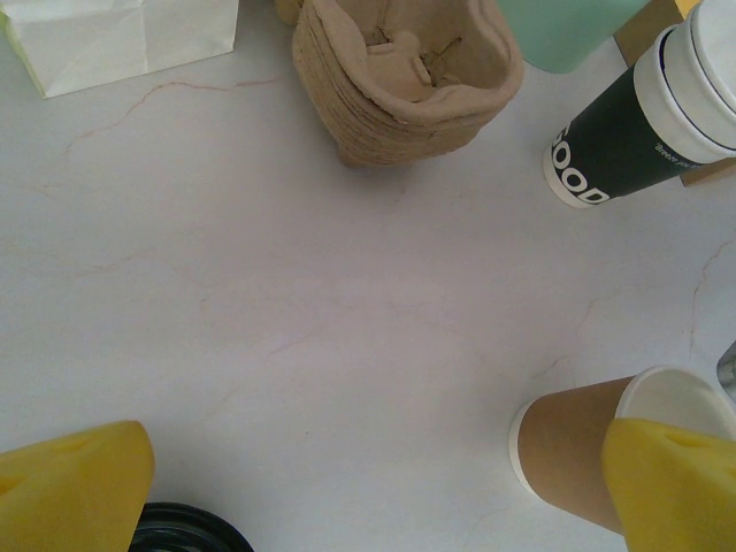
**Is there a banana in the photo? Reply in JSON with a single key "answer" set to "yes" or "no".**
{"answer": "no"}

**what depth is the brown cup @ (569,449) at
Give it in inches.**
From where the picture was taken, the brown cup @ (569,449) is about 8.9 inches away.

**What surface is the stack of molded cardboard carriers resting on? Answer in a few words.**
a pale, veined tabletop

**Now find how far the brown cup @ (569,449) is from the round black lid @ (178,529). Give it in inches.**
A straight line from the round black lid @ (178,529) to the brown cup @ (569,449) would be 7.2 inches long.

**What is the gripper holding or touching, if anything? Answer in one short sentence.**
The right yellow finger overlaps a brown paper cup and may be touching it, but nothing is gripped between the two fingers.

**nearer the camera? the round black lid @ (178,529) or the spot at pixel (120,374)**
Looking at the round black lid @ (178,529) and the spot at pixel (120,374), the camera sits closer to the round black lid @ (178,529).

